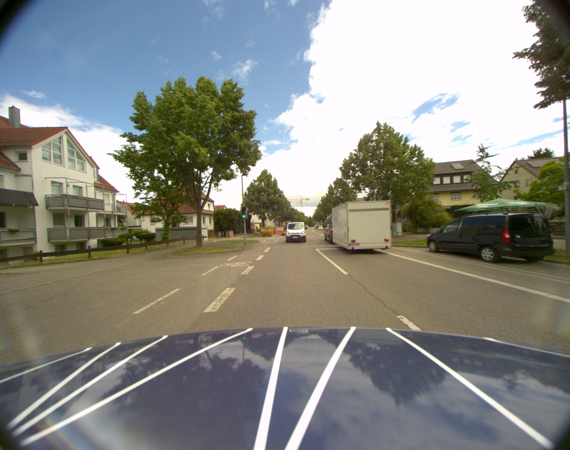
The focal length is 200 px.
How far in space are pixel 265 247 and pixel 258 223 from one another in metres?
44.6

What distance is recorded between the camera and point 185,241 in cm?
2279

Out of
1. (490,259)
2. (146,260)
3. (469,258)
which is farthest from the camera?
(146,260)

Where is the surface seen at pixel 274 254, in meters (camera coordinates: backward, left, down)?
(-12.25, 0.73, 1.65)

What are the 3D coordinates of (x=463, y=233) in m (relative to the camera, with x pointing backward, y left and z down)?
(-8.49, -7.53, 0.24)

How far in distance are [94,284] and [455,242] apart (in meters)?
13.8

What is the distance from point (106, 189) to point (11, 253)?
1060 centimetres

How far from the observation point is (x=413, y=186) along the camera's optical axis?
19729 millimetres

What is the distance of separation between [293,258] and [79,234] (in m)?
19.5

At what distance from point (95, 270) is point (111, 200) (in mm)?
20886

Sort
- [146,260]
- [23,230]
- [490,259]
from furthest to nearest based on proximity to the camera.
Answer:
[23,230]
[146,260]
[490,259]

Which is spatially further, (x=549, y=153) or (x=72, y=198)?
(x=549, y=153)

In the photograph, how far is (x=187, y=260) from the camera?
10.9 metres

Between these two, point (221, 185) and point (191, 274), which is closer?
point (191, 274)

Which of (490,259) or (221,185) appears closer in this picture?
(490,259)

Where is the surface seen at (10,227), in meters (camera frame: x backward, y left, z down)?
(-15.01, 20.66, 0.04)

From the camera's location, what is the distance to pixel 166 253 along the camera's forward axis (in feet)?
43.5

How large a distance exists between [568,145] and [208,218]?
128 ft

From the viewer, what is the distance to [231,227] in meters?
32.5

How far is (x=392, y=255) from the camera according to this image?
10.3 metres

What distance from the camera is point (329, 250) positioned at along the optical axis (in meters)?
13.2

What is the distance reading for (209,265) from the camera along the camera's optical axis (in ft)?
29.8

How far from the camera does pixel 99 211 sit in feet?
63.6
